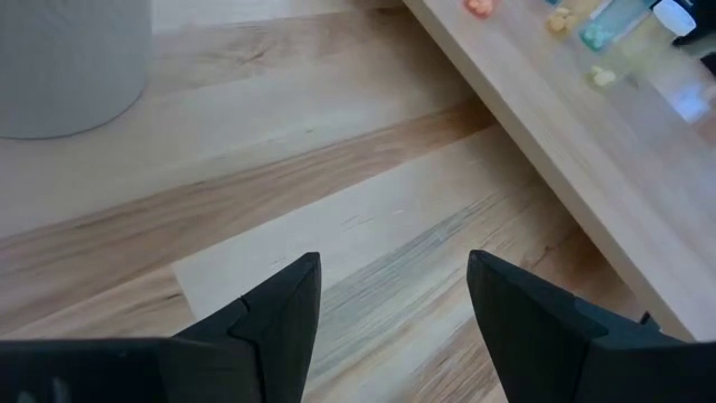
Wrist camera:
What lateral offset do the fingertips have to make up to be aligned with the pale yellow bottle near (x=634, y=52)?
right by 18.5 cm

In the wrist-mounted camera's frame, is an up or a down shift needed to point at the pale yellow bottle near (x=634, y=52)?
up

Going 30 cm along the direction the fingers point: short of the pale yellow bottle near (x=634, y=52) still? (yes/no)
no

